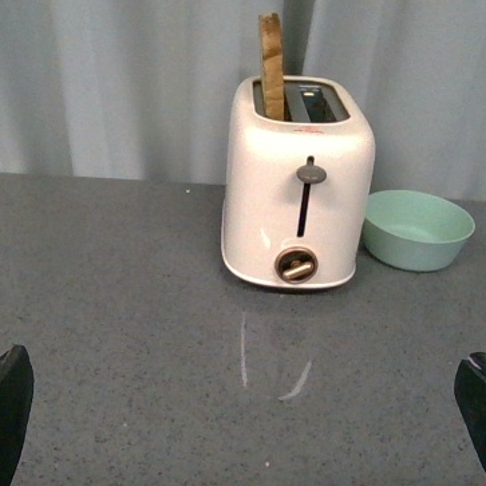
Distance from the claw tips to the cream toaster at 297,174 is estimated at 35.8 centimeters.
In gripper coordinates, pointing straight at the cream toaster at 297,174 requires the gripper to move down.
